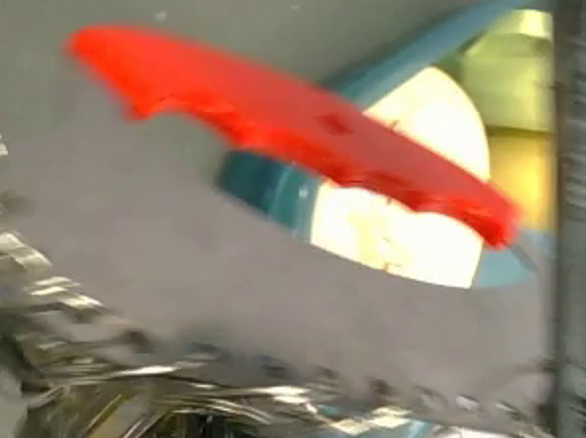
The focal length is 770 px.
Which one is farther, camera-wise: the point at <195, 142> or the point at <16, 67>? The point at <195, 142>
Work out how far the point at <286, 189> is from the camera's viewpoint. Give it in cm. 37.4 cm
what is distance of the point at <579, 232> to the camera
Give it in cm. 10.5 cm
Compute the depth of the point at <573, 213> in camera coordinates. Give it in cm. 10.4 cm
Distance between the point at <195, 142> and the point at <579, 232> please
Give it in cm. 33.2 cm
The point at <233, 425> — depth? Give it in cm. 12.3 cm
